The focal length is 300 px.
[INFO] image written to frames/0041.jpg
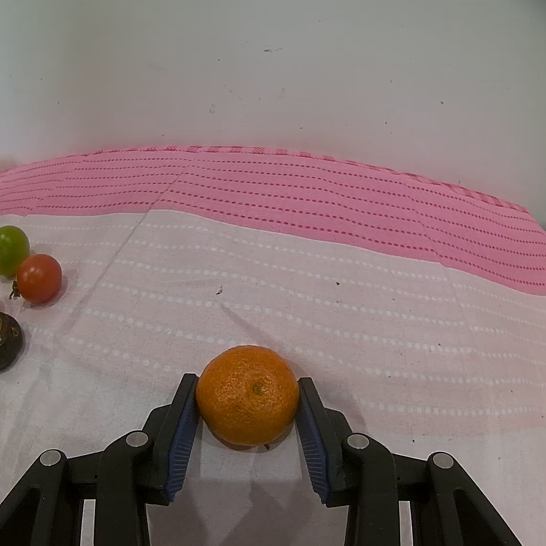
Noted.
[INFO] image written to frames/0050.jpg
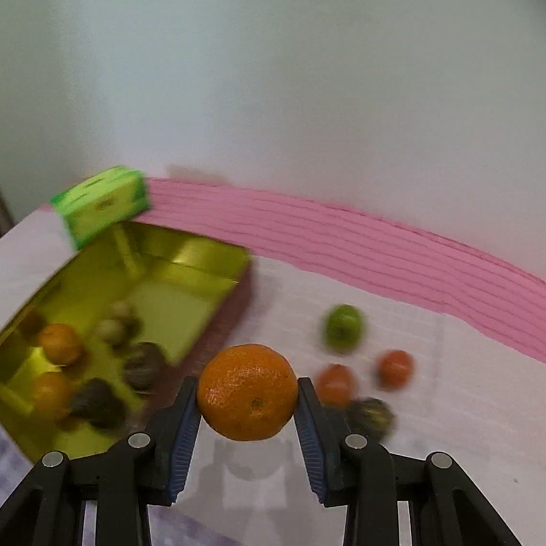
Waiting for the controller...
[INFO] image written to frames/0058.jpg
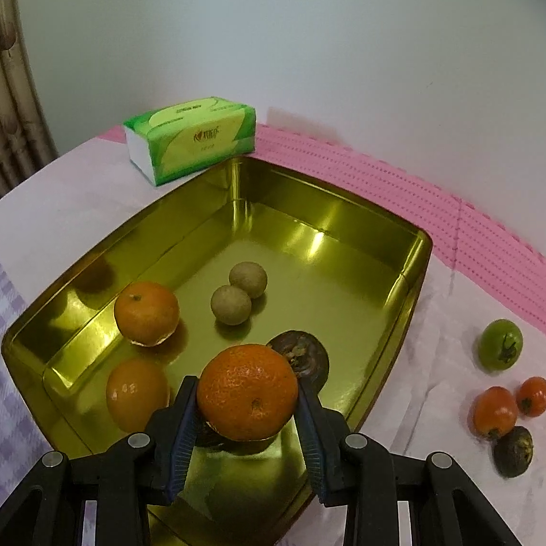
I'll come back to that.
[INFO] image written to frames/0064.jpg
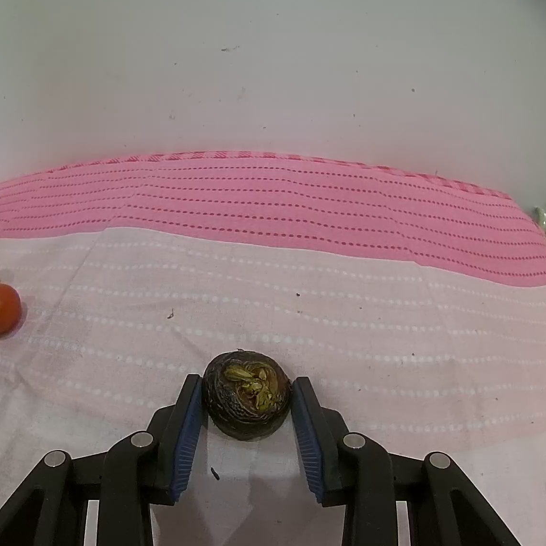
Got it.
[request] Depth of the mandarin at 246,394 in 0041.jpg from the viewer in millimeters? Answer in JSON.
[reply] {"result_mm": 100}
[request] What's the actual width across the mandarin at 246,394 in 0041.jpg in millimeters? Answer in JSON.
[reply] {"result_mm": 38}
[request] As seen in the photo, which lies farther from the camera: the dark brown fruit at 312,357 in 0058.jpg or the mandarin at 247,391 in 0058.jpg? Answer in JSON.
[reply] {"result": "dark brown fruit"}
